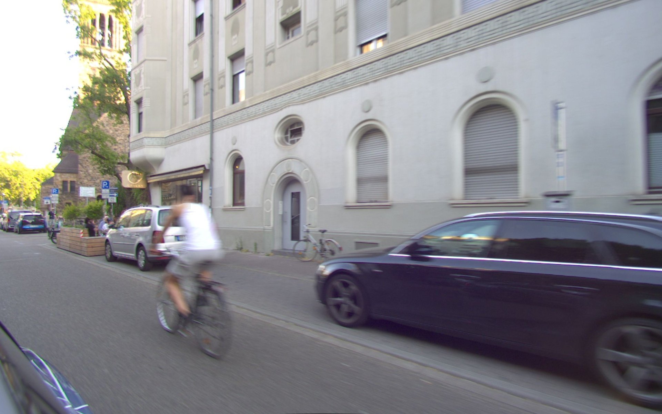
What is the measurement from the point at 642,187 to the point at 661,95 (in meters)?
1.46

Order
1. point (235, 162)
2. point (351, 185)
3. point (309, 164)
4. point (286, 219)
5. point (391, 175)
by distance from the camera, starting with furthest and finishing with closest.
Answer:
1. point (235, 162)
2. point (286, 219)
3. point (309, 164)
4. point (351, 185)
5. point (391, 175)

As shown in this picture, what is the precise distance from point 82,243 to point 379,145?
10695 millimetres

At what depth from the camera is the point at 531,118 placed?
6.38 m

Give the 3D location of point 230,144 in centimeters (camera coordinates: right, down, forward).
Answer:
(-366, -230, 1323)

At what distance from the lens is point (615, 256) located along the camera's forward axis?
8.78 ft

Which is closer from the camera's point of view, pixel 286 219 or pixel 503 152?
pixel 503 152

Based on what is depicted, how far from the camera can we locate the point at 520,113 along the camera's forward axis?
21.7 feet

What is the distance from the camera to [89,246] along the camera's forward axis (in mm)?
11826

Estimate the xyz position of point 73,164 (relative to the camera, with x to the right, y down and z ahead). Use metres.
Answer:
(-34.96, -5.63, 47.67)

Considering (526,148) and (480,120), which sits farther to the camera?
(480,120)

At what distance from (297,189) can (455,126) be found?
5.32 m

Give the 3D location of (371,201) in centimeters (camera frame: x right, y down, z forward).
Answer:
(120, -12, 906)

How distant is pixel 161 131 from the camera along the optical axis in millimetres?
17221

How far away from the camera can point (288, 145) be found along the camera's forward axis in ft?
37.0

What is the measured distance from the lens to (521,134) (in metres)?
6.65

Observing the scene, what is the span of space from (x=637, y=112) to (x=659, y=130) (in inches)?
19.5

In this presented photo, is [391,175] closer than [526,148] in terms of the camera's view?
No

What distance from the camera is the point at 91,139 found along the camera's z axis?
30863mm

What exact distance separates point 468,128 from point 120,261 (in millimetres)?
10381

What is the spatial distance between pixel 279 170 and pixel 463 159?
5.88 metres

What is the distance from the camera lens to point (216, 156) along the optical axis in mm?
13879

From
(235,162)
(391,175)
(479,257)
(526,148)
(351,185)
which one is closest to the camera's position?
(479,257)
